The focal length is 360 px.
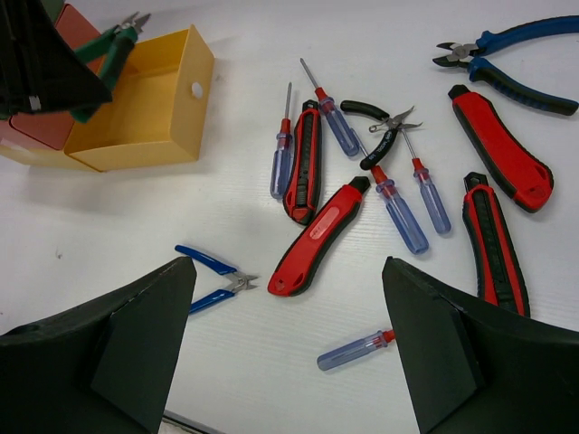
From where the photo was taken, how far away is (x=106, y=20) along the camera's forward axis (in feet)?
2.27

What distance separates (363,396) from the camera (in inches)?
12.74

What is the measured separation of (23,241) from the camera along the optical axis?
0.57 meters

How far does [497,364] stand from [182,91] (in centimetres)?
45.9

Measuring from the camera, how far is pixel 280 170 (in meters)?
0.42

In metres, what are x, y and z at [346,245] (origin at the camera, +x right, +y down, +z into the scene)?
(0.063, 0.031, 0.375)

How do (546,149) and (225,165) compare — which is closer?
(546,149)

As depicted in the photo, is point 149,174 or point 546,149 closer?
point 546,149

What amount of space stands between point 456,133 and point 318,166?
0.488 feet

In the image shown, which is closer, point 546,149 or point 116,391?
point 116,391

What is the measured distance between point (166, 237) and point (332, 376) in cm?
26.8

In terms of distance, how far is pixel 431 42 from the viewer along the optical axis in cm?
41.8

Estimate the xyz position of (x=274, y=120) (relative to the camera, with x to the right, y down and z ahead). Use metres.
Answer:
(-0.015, -0.123, 0.463)

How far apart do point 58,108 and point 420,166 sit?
12.96 inches

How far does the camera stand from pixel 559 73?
35.5cm

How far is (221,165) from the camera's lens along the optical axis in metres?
0.47

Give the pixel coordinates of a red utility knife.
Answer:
(319, 237)

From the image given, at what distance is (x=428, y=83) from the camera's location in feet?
1.32

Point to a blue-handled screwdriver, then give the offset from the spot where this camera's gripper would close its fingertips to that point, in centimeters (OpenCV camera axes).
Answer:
(357, 348), offset (6.6, 10.2, 17.9)
